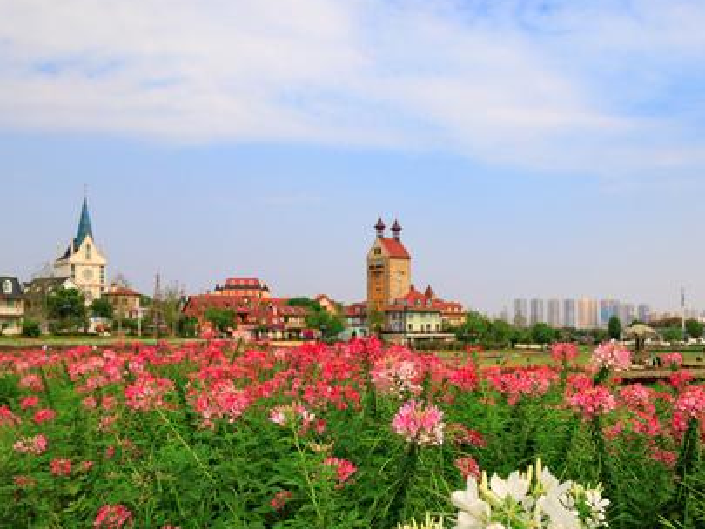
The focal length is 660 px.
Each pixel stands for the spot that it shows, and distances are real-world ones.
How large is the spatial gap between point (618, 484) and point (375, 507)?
1025 millimetres

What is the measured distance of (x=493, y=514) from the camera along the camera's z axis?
135 centimetres

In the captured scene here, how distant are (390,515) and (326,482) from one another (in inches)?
14.2

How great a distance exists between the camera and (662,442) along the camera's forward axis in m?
3.26

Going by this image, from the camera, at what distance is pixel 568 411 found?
3.47m

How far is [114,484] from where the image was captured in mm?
3803

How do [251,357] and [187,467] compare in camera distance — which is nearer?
[187,467]

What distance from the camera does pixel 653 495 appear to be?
265cm

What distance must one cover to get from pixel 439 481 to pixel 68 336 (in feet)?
194

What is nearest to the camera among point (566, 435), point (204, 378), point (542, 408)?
point (566, 435)

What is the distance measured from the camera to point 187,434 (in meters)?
3.84

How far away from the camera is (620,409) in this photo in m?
3.73

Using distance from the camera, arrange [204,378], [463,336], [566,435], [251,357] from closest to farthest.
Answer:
[566,435] < [204,378] < [251,357] < [463,336]

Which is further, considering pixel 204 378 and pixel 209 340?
pixel 209 340

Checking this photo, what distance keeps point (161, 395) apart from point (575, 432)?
8.01ft

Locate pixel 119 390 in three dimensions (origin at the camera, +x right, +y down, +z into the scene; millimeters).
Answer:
(-1854, 1029, 5555)

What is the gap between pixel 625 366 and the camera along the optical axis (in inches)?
140

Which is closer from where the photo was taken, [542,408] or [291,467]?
[291,467]

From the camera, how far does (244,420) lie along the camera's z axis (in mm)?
3847

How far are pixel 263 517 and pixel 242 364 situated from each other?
9.55ft

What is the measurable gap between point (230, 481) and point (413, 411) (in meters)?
1.54

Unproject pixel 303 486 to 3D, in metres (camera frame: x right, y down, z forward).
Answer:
(-0.21, 0.97, 2.88)

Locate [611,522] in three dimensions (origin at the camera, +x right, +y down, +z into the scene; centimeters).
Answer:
(101, 101, 245)
